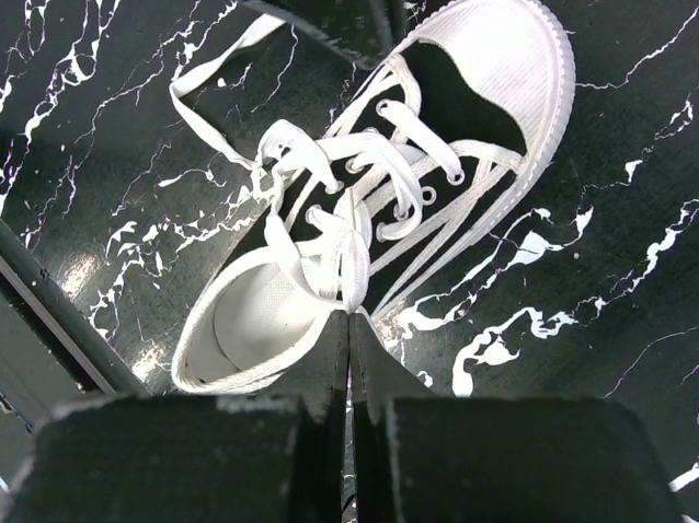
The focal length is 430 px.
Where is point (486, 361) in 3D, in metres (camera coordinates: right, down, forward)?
(0.079, 0.057, 0.243)

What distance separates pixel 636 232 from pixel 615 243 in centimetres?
1.1

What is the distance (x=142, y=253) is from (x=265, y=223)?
0.461 feet

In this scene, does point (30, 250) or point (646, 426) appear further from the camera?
point (30, 250)

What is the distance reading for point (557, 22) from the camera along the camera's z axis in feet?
0.624

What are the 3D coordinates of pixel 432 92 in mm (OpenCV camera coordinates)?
(38, -78, 197)

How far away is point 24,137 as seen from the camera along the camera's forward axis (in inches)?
12.34

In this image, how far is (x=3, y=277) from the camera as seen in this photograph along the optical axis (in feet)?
1.106

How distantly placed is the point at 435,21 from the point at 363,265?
0.419 feet

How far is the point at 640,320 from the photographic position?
221 millimetres

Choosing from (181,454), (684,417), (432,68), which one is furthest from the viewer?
(684,417)

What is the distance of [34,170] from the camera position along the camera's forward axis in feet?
1.032

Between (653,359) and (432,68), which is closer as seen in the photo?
(432,68)

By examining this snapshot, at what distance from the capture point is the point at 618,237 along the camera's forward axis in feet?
0.721

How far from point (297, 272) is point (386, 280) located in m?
0.042

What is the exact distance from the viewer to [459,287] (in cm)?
24.3

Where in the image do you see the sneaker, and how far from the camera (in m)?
(470, 97), 0.196 m

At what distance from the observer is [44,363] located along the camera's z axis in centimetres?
32.8
